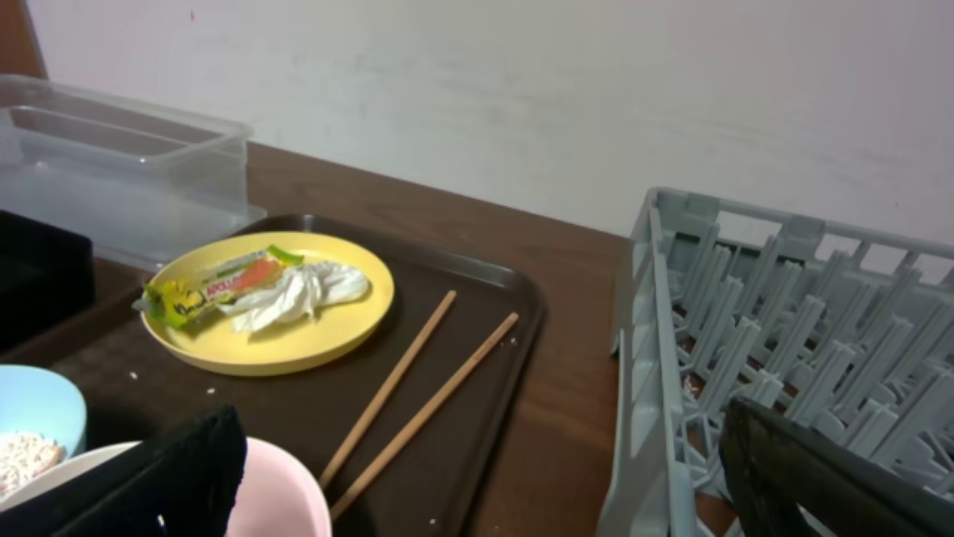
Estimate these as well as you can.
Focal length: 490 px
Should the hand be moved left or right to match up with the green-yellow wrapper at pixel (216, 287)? left
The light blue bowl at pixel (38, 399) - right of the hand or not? no
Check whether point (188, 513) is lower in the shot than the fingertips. yes
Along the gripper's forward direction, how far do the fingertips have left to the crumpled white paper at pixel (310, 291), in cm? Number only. 26.1
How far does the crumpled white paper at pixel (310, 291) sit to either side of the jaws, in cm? left: 12.8
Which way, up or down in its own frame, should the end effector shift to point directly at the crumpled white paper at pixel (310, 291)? down
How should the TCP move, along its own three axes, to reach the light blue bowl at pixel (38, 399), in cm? left: 22.5; down: 9.4; forward: 12.3
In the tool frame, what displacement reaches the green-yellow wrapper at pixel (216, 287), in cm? left: 20.9; down: 10.6; forward: 27.4
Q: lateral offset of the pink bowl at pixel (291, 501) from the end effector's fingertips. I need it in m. left: 0.079
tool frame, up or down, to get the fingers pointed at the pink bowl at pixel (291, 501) down
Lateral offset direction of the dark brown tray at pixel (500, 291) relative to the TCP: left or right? right
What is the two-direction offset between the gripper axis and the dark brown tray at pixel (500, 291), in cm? right: 2.3; down: 13.9
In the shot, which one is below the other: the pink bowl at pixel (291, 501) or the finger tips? the pink bowl at pixel (291, 501)
